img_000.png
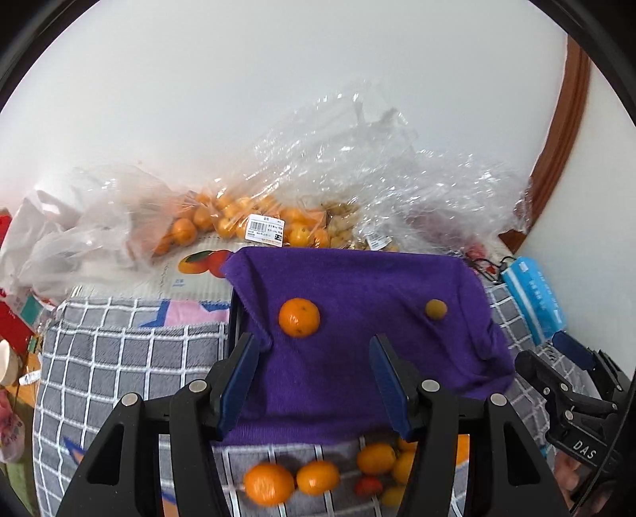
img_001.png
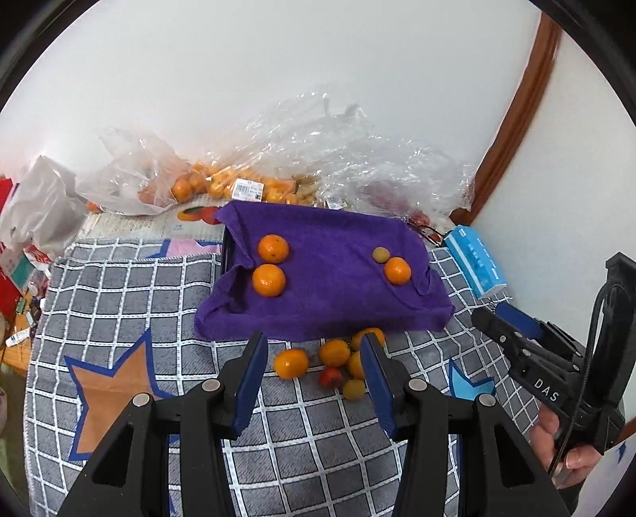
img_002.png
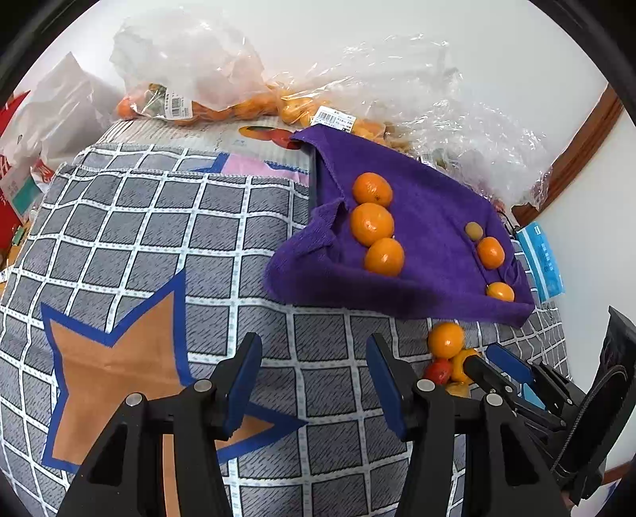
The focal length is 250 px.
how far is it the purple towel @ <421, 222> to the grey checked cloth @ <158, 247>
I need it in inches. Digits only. 10.8
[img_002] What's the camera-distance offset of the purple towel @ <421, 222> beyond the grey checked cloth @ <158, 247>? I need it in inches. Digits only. 4.5
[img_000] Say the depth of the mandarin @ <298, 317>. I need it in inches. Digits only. 9.3
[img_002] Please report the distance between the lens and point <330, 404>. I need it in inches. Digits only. 5.5
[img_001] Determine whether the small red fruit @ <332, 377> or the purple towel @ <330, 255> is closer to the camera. small red fruit
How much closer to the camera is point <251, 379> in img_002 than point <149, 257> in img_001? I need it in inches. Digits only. 7.5
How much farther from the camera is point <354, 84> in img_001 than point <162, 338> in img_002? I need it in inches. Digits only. 9.4
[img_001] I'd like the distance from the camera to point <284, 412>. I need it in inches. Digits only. 8.6
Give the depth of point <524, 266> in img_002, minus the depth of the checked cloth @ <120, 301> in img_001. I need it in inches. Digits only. 3.9
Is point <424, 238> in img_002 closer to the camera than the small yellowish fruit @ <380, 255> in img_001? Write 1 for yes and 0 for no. 1
